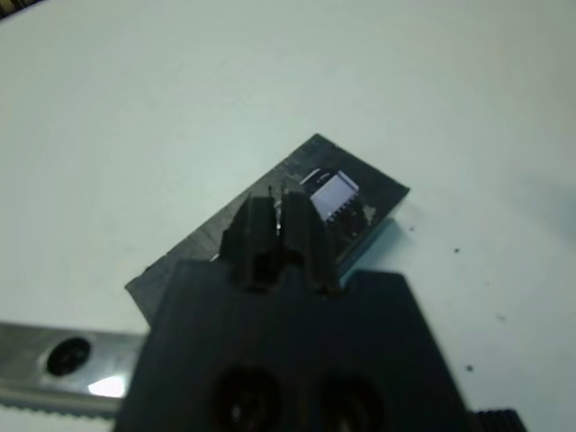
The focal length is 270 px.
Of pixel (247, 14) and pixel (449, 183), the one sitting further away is pixel (247, 14).
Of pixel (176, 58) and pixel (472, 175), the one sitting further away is pixel (176, 58).
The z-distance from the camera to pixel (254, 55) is 17 cm.
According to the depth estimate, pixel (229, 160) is 14 cm from the camera.
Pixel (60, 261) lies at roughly 12 cm from the camera.
